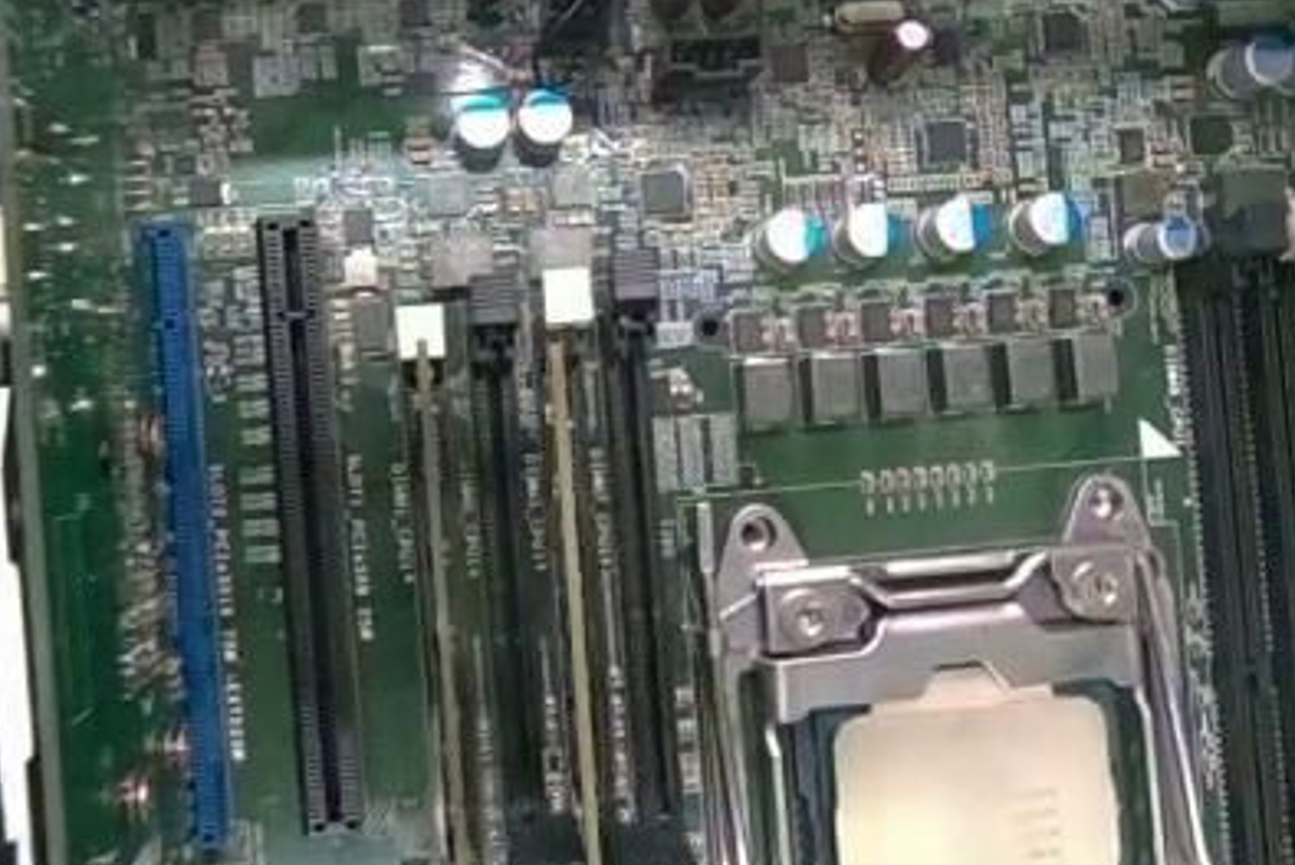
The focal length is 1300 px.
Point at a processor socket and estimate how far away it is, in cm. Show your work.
Location: (964, 807)
Edges: (719, 798), (1191, 761)
Size in pixels = √((1191 - 719)² + (798 - 761)²) = 473 px
Real size ≈ 7.5 cm
Depth = focal length × real size / size in pixels = 1300 × 7.5 / 473 = 20.6 cm
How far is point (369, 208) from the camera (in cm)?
19.9
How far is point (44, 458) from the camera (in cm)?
12.7
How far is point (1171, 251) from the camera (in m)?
0.200
